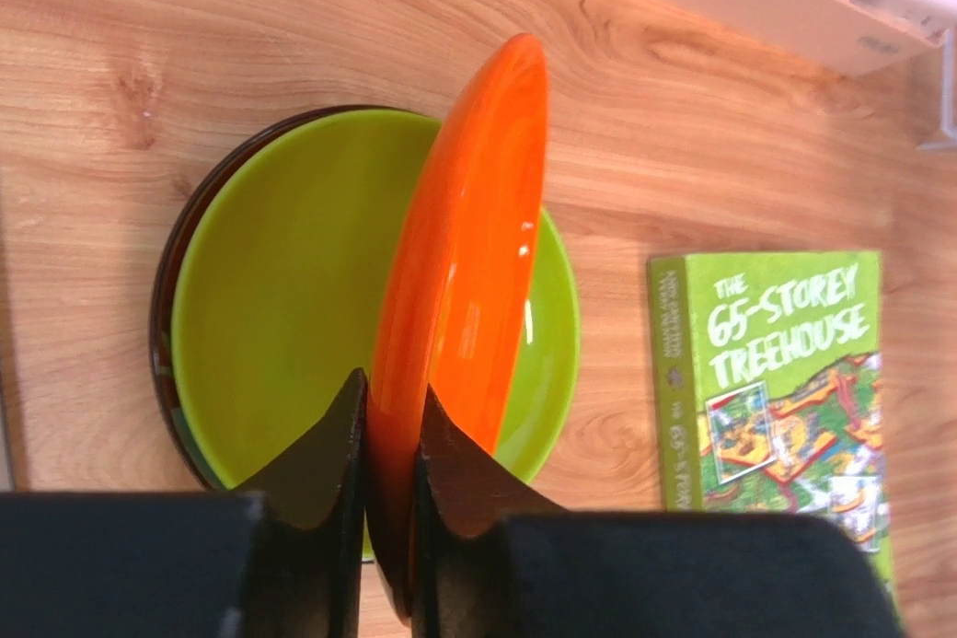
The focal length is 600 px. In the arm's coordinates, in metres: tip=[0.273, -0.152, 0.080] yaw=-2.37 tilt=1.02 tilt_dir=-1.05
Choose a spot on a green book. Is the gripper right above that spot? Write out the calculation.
Green book: at (765, 317)
Going straight down, the gripper lands at: (311, 381)
Gap right in the picture ≈ 0.212 m
Gap up in the picture ≈ 0.031 m
Picture right, in the arm's axes = (cos(yaw), sin(yaw)) = (cos(-2.37), sin(-2.37)) = (-0.717, -0.697)
Picture up, in the arm's axes = (-sin(yaw), cos(yaw)) = (0.697, -0.717)
Move = gap right * picture right + gap up * picture up = 0.212 * (-0.717, -0.697) + 0.031 * (0.697, -0.717) = (-0.130, -0.170) m
Target = tip + move = (0.273, -0.152) + (-0.130, -0.170) = (0.143, -0.322) m
Distance to move = sqrt((-0.130)^2 + (-0.170)^2) = 0.214 m
Lined up (within 0.02 m)? 0.214 >= 0.02, so no
